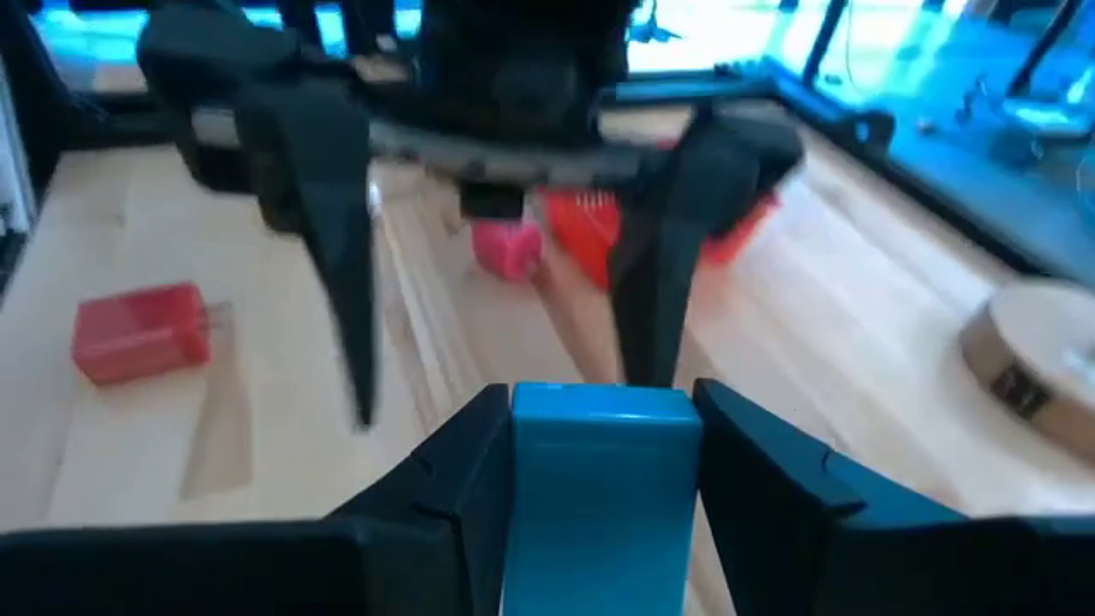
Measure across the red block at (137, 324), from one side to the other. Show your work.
Real size ≈ 4.9 cm
Edges: (130, 291), (148, 375)
Size in pixels = √((148 - 130)² + (375 - 291)²) = 86 px
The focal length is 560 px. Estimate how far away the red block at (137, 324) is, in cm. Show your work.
Distance = focal length · real size / size in pixels = 560 · 4.9 / 86 = 31.9 cm
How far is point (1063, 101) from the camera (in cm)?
305.4
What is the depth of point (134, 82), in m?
0.522
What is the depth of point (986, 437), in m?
0.339
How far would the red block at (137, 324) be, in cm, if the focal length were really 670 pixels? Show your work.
Distance = focal length · real size / size in pixels = 670 · 4.9 / 86 = 38.2 cm
